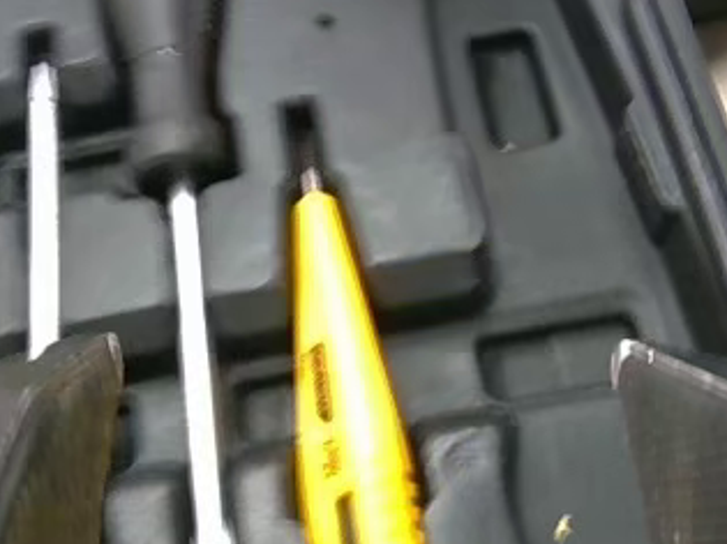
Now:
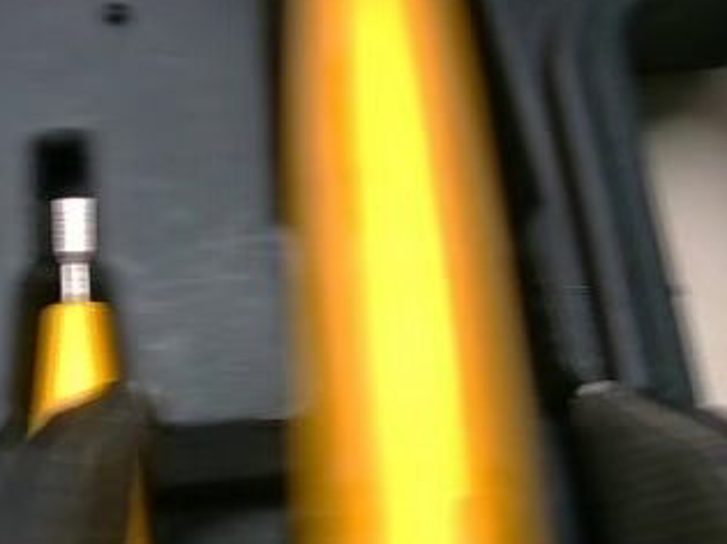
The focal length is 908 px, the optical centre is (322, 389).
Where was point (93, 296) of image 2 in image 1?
[324, 191]
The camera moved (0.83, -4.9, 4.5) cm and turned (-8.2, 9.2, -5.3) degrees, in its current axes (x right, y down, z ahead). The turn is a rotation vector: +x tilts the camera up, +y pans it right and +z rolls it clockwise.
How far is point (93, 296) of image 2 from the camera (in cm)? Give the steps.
Match in image 1: (324, 191)
Lens distortion: small
Corrected for the turn = (324, 191) rotated by (8.2, -9.2, 5.3) degrees = (200, 40)
Parallax in y = 40 - 296 = -256 px
Pixels from centre = 40 - 389 = -349 px
Depth = (focal length * move down - pixels from centre * move ahead) / parallax = (908 * (-4.9) - (-349) * 4.5) / (-256) = (-4449.2 - (-1570.5)) / (-256) = -2878.7 / (-256) = 11.2 cm
